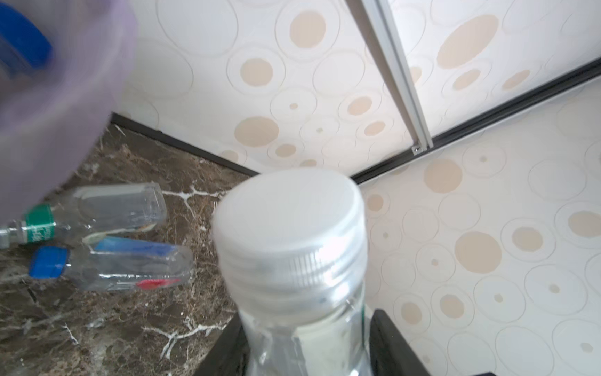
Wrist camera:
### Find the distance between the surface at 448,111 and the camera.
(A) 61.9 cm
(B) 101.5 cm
(A)

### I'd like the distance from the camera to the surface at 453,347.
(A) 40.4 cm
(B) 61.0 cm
(B)

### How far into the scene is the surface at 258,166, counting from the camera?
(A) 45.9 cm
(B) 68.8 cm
(B)

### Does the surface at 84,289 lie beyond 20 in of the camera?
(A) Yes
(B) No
(B)

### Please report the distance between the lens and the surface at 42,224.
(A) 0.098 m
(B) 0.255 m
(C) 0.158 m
(B)

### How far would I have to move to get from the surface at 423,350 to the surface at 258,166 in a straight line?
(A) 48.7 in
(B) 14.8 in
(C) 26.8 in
(C)

